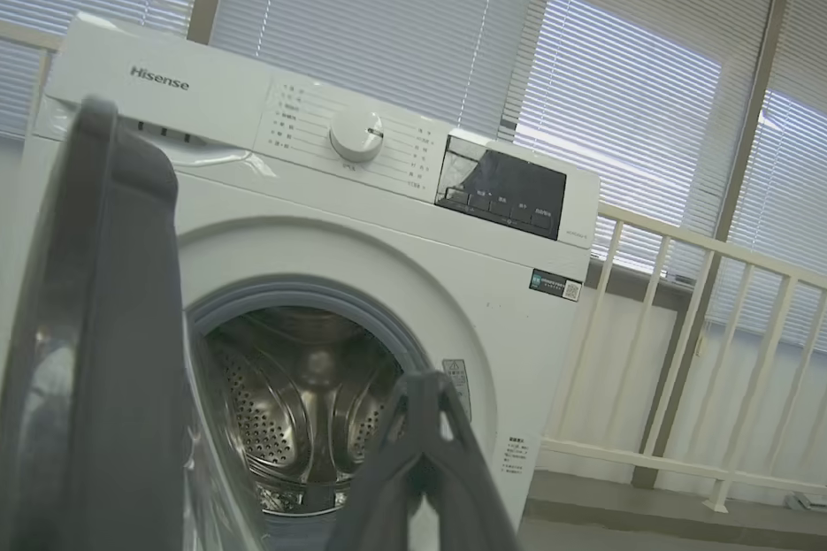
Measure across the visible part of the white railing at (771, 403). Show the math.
Real span: about 73.7 cm
Endpoints: (746, 483), (813, 273)
Span in the image = sqrt((813 - 746)^2 + (483 - 273)^2) = 220 px
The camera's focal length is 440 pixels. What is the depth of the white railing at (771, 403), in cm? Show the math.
Depth = focal length * real span / span in the image = 440 * 73.7 / 220 = 147.4 cm
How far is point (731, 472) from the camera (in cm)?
142.7
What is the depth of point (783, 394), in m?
1.45
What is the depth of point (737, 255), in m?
1.34
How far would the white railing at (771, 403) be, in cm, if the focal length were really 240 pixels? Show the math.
Depth = focal length * real span / span in the image = 240 * 73.7 / 220 = 80.4 cm
